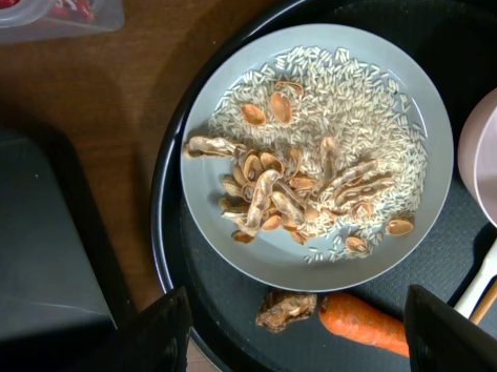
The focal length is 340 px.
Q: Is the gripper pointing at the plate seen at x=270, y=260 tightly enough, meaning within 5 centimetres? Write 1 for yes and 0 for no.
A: 0
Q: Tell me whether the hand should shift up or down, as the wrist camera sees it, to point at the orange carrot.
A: down
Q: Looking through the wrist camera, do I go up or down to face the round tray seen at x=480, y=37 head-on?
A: up
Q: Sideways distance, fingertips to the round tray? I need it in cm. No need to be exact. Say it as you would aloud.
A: thirteen centimetres to the right
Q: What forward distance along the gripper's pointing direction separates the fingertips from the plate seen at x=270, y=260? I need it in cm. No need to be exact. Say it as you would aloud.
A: fourteen centimetres
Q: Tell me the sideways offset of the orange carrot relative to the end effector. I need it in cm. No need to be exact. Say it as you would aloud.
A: four centimetres to the right
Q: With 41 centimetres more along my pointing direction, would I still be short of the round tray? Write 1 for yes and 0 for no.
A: 0
